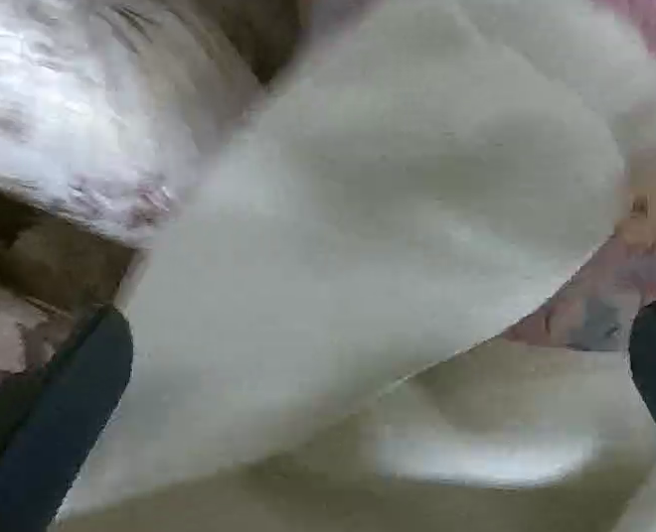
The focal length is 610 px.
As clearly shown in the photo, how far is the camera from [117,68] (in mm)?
239

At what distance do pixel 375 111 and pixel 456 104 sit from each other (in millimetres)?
25

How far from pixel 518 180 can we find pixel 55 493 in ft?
0.47

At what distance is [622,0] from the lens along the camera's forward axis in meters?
0.18

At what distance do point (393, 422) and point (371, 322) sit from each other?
2.9 centimetres

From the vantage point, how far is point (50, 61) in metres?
0.21

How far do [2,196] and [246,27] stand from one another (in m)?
0.21

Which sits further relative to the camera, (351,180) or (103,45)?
(103,45)

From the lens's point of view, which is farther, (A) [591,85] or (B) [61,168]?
(B) [61,168]

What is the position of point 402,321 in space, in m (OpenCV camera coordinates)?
(0.020, 0.015, 0.168)

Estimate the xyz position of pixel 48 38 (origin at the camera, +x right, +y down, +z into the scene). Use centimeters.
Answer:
(-10.9, -8.2, 20.6)

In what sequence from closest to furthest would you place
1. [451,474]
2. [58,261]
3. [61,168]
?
1. [451,474]
2. [61,168]
3. [58,261]

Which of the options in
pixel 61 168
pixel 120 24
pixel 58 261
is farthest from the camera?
pixel 58 261

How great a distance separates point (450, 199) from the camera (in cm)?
17.3

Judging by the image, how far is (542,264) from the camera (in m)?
0.16

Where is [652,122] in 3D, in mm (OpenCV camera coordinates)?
(100, -41, 168)

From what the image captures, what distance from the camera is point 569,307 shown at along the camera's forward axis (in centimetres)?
16.4

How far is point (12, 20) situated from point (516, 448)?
217 millimetres

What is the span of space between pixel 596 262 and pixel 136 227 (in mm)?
252

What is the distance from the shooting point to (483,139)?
0.575 feet

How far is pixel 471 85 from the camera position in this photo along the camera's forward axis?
0.18 m

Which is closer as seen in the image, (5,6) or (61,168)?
(5,6)

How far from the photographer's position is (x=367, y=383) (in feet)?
0.56
